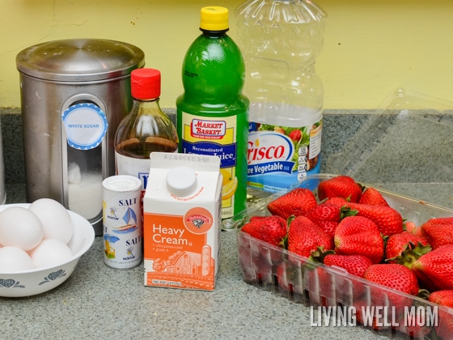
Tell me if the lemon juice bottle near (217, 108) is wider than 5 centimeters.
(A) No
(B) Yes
B
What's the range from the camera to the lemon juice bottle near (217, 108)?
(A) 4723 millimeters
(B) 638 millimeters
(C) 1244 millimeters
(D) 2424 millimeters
C
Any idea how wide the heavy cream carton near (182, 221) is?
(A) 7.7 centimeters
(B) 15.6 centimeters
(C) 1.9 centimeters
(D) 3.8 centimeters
A
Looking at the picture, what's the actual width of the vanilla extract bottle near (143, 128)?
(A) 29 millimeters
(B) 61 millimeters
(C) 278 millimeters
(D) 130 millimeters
B
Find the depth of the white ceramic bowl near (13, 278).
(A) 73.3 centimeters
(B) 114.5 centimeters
B
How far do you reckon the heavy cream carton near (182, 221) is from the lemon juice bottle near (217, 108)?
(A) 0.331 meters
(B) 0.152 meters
B
